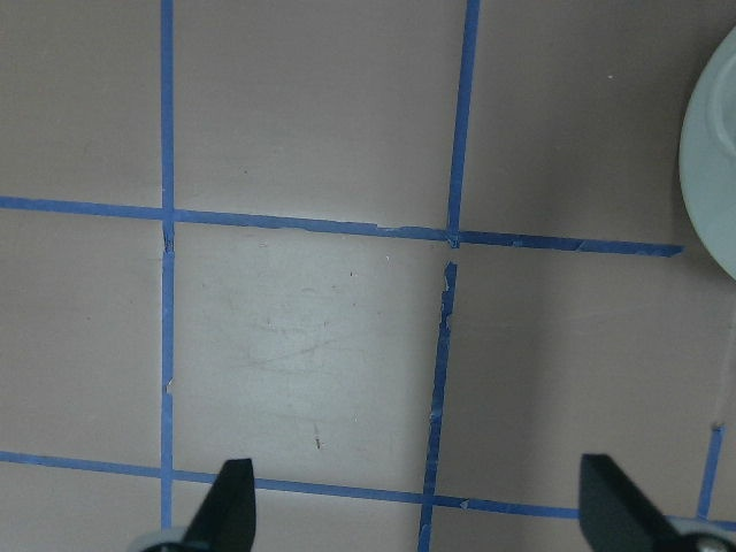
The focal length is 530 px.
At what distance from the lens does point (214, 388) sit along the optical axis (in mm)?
475

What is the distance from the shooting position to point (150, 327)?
18.43 inches

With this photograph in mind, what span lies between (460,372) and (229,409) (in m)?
0.209

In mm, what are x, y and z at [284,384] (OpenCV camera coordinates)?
(-78, 97, 470)

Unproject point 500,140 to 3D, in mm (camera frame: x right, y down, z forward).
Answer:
(101, -106, 422)

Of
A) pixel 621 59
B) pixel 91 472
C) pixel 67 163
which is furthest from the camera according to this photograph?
pixel 91 472

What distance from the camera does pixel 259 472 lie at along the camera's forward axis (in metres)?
0.486

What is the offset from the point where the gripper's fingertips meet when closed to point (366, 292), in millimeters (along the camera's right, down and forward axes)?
(-18, -43, 290)

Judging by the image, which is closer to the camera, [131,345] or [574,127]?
[574,127]

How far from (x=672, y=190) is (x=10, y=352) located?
23.03 inches

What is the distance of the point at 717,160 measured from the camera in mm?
395

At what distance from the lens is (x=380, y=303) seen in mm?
452

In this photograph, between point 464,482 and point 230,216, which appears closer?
point 230,216

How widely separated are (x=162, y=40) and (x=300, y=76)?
114mm

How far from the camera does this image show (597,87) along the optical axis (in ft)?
1.347

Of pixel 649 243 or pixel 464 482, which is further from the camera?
pixel 464 482

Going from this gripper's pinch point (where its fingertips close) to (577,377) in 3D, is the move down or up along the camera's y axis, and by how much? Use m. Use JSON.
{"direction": "down", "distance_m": 0.029}

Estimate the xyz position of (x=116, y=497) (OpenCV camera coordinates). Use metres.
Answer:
(-0.242, 0.210, 0.500)

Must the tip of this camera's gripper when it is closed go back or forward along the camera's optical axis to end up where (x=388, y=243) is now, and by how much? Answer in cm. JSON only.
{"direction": "forward", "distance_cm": 28.2}

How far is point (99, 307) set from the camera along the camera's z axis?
0.467m

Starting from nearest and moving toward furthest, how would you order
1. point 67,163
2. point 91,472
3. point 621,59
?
point 621,59, point 67,163, point 91,472

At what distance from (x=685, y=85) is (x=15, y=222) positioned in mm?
560

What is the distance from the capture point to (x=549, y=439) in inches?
18.28

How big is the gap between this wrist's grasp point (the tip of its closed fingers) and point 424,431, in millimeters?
321

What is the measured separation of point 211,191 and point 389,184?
0.149m

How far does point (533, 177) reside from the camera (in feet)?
1.397

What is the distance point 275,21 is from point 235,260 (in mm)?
194
